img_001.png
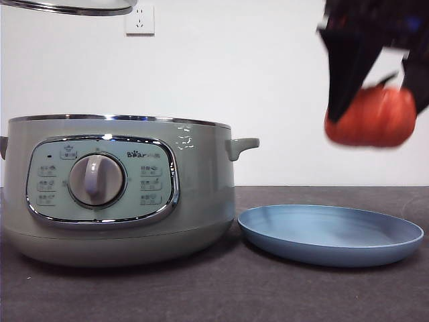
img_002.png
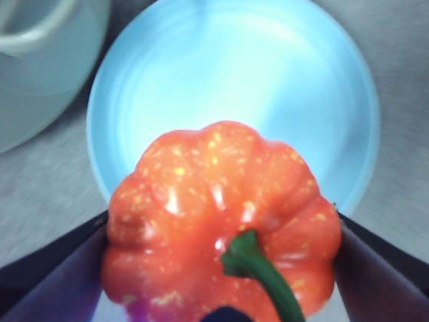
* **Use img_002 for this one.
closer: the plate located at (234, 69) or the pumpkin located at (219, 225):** The pumpkin.
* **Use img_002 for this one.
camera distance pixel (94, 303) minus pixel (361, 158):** -13.0 cm.
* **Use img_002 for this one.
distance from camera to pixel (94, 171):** 25.2 cm.
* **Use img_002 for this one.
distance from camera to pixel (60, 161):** 28.1 cm.
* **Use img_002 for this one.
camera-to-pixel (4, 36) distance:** 15.8 cm.
